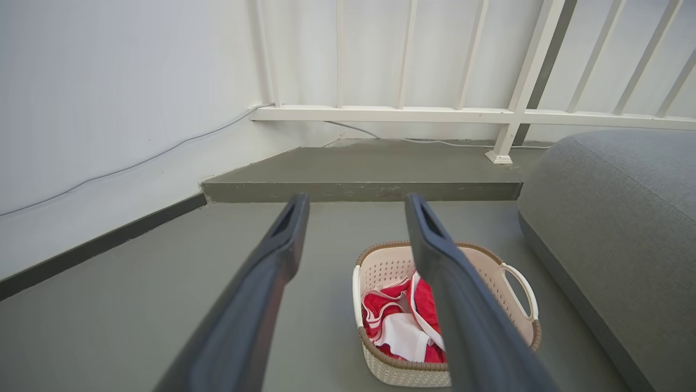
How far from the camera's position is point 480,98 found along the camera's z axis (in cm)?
93.9

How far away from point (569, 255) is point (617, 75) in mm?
773

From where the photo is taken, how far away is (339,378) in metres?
0.463

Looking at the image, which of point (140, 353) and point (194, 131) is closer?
point (140, 353)

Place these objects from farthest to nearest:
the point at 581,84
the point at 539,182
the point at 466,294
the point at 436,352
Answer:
the point at 581,84 → the point at 539,182 → the point at 436,352 → the point at 466,294

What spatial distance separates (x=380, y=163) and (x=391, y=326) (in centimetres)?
57.4

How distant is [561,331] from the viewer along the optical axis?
1.709 feet

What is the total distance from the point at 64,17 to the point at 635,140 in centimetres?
113.7

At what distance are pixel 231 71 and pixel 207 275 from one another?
54.9cm

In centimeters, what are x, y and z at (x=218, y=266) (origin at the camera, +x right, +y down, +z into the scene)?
(-32.1, 20.2, 65.5)

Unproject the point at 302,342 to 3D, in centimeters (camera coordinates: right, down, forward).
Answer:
(-8.8, 30.8, 51.4)

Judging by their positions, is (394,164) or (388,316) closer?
(388,316)

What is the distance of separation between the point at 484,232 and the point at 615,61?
2.427 ft

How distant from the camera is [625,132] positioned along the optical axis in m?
0.542

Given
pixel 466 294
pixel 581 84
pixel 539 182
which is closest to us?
pixel 466 294

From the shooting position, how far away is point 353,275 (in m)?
0.458

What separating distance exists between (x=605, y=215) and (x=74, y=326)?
1.064m

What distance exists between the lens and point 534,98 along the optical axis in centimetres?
105.2

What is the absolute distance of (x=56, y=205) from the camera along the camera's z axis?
56.8 cm

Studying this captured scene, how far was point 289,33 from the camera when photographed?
81.1cm

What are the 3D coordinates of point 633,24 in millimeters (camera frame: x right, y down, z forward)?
(901, -506, 764)

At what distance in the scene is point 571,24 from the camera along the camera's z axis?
90.2 centimetres
